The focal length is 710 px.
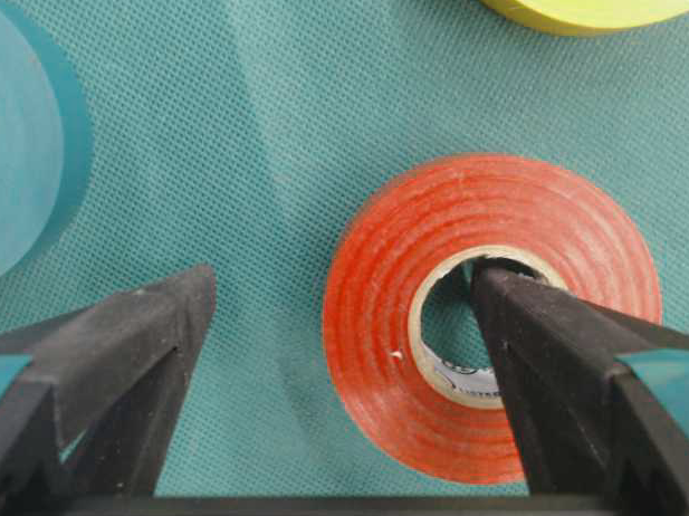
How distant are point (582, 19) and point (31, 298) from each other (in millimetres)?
140

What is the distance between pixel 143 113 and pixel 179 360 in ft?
0.200

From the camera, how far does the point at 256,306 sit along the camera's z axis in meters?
0.173

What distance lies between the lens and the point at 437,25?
0.163m

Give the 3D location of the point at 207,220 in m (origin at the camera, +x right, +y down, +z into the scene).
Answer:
(-0.033, -0.009, 0.169)

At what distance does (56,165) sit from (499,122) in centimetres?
10.0

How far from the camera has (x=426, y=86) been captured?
16.5 cm

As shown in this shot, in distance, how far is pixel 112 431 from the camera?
12.8cm

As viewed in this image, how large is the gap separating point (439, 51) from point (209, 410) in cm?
10.3

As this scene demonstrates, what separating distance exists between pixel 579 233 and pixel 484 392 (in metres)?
0.041

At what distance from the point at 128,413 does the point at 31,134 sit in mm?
63

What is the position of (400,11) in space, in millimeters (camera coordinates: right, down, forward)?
(13, -56, 162)

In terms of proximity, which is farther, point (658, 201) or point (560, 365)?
point (658, 201)

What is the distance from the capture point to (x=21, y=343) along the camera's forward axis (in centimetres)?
10.6

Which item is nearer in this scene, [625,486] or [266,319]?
[625,486]

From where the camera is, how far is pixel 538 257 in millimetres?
153

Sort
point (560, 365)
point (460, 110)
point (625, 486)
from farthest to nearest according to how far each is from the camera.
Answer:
1. point (460, 110)
2. point (560, 365)
3. point (625, 486)

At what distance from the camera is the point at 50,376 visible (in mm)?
93

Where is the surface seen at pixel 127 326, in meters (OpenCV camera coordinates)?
(-0.035, 0.011, 0.115)

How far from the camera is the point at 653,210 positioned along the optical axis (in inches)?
6.71

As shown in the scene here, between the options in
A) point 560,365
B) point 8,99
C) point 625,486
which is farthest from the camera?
point 8,99

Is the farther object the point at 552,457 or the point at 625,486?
the point at 552,457

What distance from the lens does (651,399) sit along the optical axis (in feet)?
0.301
